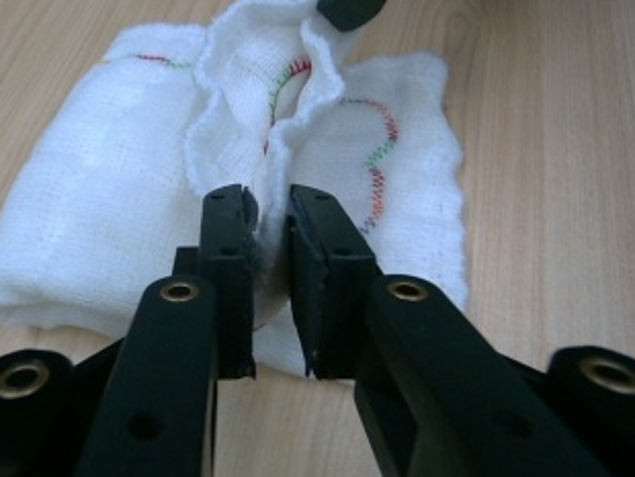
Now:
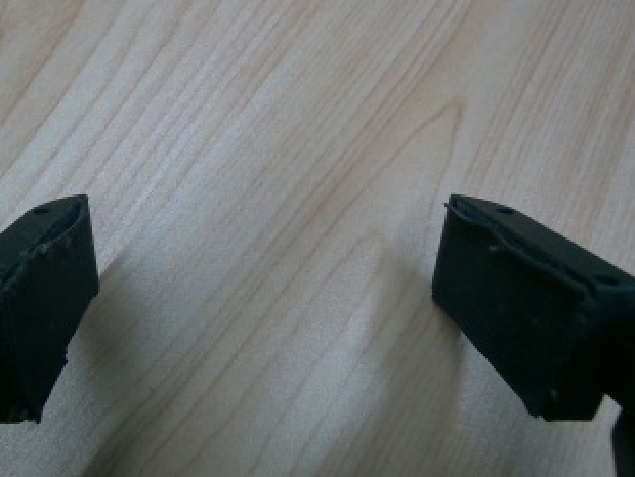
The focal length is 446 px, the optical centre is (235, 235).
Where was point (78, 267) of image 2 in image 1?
on the gripper
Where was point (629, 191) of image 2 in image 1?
out of view
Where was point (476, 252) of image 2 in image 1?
on the gripper
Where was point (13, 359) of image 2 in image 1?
on the gripper
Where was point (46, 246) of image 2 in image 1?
on the gripper
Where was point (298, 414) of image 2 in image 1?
out of view
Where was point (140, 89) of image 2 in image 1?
out of view
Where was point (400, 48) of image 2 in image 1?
out of view
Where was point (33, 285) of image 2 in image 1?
on the gripper
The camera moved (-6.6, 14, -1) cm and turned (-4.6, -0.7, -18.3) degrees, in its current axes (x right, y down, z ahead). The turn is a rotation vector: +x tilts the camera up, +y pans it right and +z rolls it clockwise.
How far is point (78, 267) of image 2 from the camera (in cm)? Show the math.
In image 1: it moves with the camera, so can't triangulate
Depth by eye ~ 8.4 cm
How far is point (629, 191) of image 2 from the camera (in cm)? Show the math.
In image 1: out of view, so can't triangulate
Depth by eye ~ 11.2 cm
